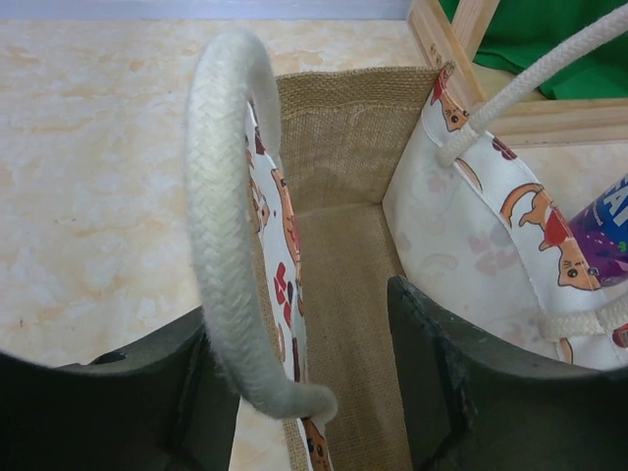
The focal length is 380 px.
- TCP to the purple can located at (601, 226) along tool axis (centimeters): 11.9
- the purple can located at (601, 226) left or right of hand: right
